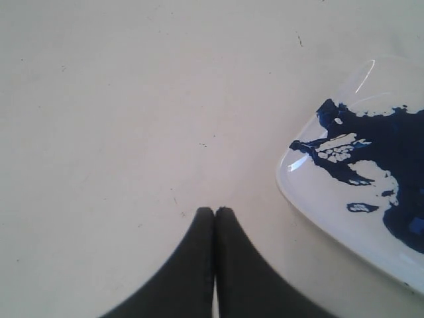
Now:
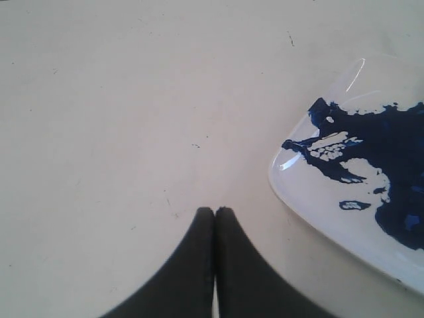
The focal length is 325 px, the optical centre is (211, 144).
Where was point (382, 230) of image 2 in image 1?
[390, 233]
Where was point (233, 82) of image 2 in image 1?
[241, 82]
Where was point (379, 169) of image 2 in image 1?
[388, 172]
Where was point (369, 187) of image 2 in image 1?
[377, 189]
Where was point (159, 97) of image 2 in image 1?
[167, 96]
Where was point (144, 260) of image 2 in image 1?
[150, 258]
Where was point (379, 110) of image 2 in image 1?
[389, 113]
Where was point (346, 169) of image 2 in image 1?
[354, 171]
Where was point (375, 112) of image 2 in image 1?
[385, 114]
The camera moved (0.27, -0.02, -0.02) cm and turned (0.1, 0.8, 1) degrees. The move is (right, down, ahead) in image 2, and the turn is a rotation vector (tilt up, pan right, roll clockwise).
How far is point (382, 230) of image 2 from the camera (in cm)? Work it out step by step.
Same point in image 1: (390, 233)
Lens distortion: small
With the camera's turn undone = (390, 233) rotated by (-0.1, -0.8, -1) degrees = (386, 230)
Parallax in x = 386 - 382 = 4 px, too small to triangulate
Depth ~ 24.5 cm
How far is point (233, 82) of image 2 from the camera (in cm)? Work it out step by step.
Same point in image 1: (241, 82)
Lens distortion: small
With the camera's turn undone = (241, 82) rotated by (-0.1, -0.8, -1) degrees = (235, 82)
Parallax in x = 235 - 233 = 2 px, too small to triangulate
Depth ~ 39.9 cm
